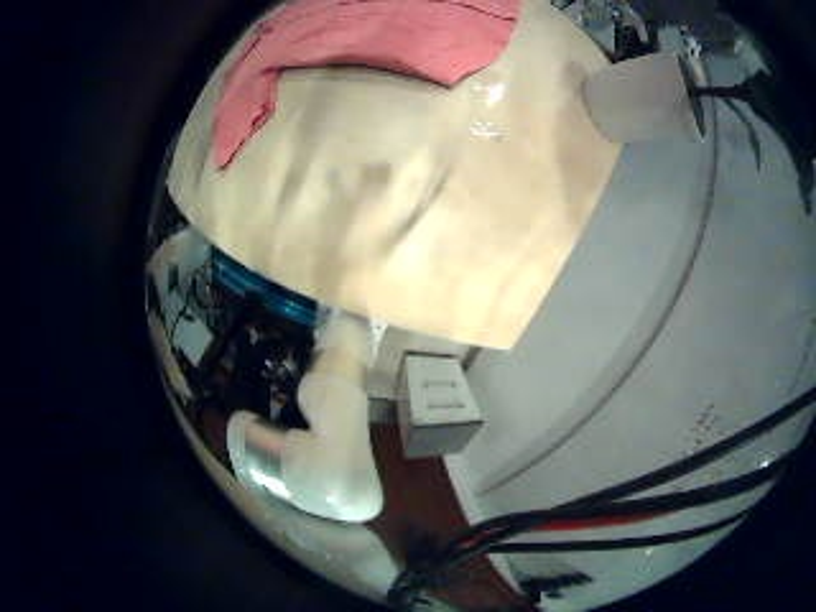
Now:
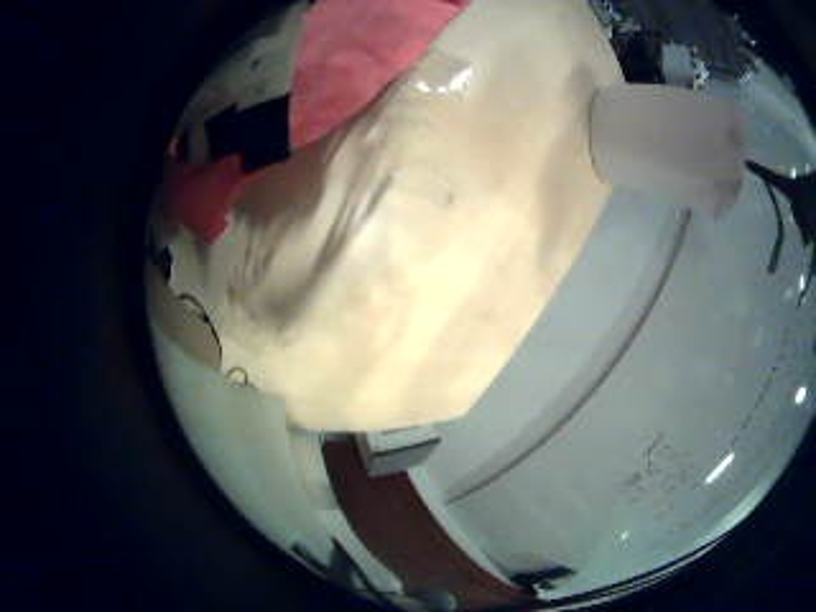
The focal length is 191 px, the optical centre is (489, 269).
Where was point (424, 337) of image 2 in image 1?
[481, 231]
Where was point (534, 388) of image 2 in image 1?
[577, 364]
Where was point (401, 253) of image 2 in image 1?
[472, 164]
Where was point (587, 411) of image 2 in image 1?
[630, 386]
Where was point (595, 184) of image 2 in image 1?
[604, 143]
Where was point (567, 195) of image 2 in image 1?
[578, 146]
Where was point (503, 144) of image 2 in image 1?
[526, 112]
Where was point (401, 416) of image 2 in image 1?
[451, 323]
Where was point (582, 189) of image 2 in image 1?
[591, 145]
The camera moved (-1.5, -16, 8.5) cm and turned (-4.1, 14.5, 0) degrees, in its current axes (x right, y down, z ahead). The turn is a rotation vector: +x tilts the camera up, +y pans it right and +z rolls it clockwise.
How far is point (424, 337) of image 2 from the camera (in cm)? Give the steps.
In image 1: (481, 231)
Lens distortion: small
Corrected for the turn = (481, 231) rotated by (4.1, -14.5, 0) degrees = (430, 214)
Parallax in y = 214 - 337 = -123 px
Pixels from centre = 214 - 269 = -55 px
Depth = (focal length × move down - pixels from centre × move ahead) / parallax = (191 × (-16) - (-55) × 8.5) / (-123) = (-3056 - (-467.5)) / (-123) = -2588.5 / (-123) = 21.0 cm
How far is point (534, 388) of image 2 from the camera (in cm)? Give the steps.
In image 1: (577, 364)
Lens distortion: too large to triangulate
Estimated depth ≈ 71.9 cm
